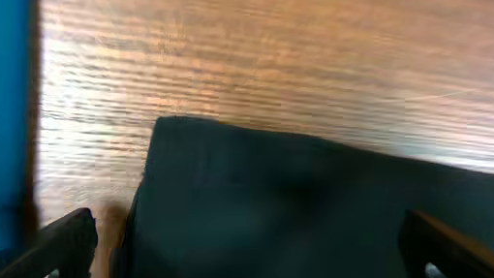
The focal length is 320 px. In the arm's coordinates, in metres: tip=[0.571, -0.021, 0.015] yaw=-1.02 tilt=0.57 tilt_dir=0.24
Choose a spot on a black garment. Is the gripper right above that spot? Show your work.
Black garment: pixel (270, 208)
Going straight down, the gripper lands at: (237, 209)
Error right in the image ≈ 0.013 m
Error up in the image ≈ -0.001 m
Image right, in the arm's axes = (cos(yaw), sin(yaw)) = (cos(-1.02), sin(-1.02)) = (0.523, -0.852)
Image up, in the arm's axes = (-sin(yaw), cos(yaw)) = (0.852, 0.523)
Move = error right · image right + error up · image up = 0.013 · (0.523, -0.852) + (-0.001) · (0.852, 0.523) = (0.006, -0.012) m
Target = tip + move = (0.571, -0.021) + (0.006, -0.012) = (0.577, -0.033) m
Distance to move = √(0.006² + (-0.012)²) = 0.013 m
Lined up (within 0.02 m)? 0.013 < 0.02, so yes
